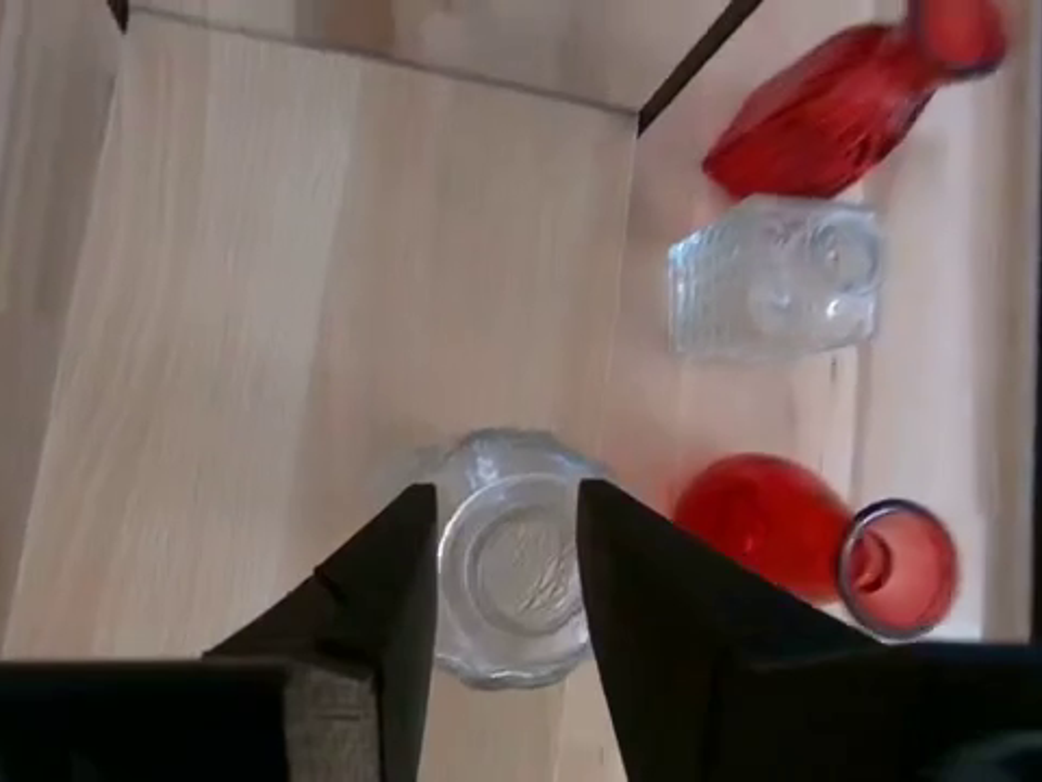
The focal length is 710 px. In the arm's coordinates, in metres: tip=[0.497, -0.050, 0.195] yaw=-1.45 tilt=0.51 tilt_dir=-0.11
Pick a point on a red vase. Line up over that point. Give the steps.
Red vase: at (832, 111)
Where the gripper would land: (486, 506)
Gap right in the picture ≈ 0.154 m
Gap up in the picture ≈ 0.145 m
Picture right, in the arm's axes = (cos(yaw), sin(yaw)) = (cos(-1.45), sin(-1.45)) = (0.121, -0.993)
Picture up, in the arm's axes = (-sin(yaw), cos(yaw)) = (0.993, 0.121)
Move = gap right × picture right + gap up × picture up = 0.154 × (0.121, -0.993) + 0.145 × (0.993, 0.121) = (0.163, -0.135) m
New position = tip + move = (0.497, -0.050) + (0.163, -0.135) = (0.660, -0.185) m
Distance to move = √(0.163² + (-0.135)²) = 0.212 m
Lined up already (within 0.02 m)? 0.212 ≥ 0.02, so no
